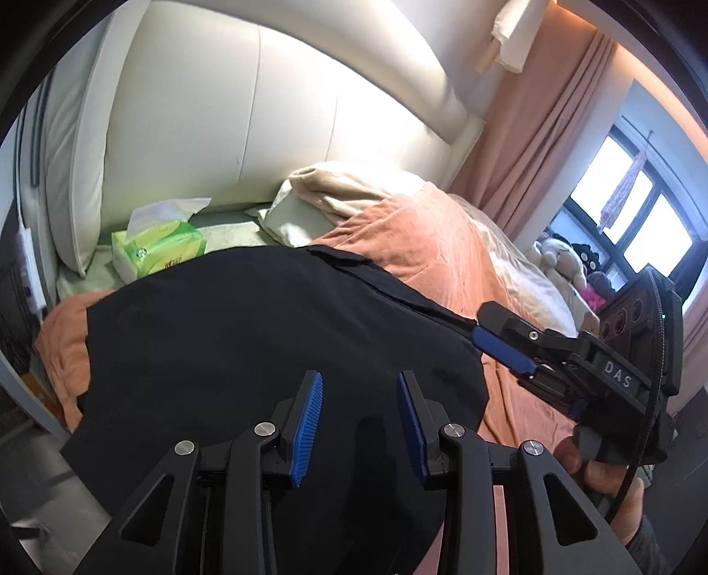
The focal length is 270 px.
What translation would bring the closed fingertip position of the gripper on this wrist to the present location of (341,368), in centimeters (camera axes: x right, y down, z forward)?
(-0.8, 0.4, 3.7)

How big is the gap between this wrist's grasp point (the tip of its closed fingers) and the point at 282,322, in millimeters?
72

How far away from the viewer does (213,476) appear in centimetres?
6.1

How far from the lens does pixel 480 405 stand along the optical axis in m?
0.184

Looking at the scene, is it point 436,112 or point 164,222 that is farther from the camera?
point 436,112

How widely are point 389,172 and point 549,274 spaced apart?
1.193m

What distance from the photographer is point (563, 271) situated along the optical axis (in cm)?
123.2

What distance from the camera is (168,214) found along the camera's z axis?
27.1cm

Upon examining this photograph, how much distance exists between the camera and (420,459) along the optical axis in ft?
0.229

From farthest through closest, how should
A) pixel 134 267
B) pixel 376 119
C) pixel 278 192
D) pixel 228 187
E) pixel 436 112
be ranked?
pixel 436 112 > pixel 376 119 > pixel 278 192 > pixel 228 187 > pixel 134 267

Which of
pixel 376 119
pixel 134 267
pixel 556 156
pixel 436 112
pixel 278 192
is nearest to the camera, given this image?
pixel 134 267

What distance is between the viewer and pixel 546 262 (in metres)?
1.257

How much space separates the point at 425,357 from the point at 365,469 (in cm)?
10.0

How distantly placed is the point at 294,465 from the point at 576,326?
69.36 inches

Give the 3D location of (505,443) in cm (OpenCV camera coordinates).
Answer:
(26.3, 24.1, 38.1)

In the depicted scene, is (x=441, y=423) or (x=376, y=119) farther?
(x=376, y=119)

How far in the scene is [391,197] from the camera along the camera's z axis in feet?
1.517

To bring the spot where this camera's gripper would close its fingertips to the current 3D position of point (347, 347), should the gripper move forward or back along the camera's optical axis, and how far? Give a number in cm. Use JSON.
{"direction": "forward", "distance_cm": 5.1}

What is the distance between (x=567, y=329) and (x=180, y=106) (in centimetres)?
132.0

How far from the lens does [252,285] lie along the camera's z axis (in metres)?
0.194

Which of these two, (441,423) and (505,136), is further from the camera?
(505,136)

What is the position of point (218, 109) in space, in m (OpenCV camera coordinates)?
(-0.203, -0.292, 0.289)

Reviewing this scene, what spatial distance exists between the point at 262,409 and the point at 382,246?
0.347 m

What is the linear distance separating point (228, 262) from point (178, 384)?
11.9 centimetres

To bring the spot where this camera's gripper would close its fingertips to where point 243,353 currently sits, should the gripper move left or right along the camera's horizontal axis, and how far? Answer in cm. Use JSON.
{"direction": "left", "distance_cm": 6.5}

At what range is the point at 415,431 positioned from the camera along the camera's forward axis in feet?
0.260

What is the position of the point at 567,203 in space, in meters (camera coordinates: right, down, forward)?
(1.757, -0.853, 1.632)
